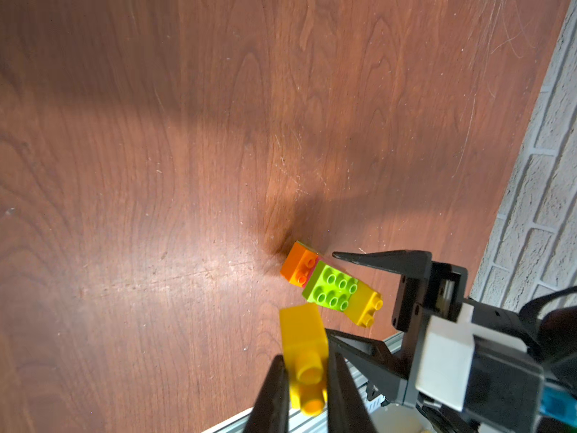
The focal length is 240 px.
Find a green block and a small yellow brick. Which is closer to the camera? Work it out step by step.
Green block: at (329, 286), depth ≈ 20.7 cm
Small yellow brick: at (303, 353), depth ≈ 7.9 cm
Depths: 7.9 < 20.7
Closer: small yellow brick
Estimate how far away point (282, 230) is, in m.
0.246
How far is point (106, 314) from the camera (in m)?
0.184
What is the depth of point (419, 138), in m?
0.315
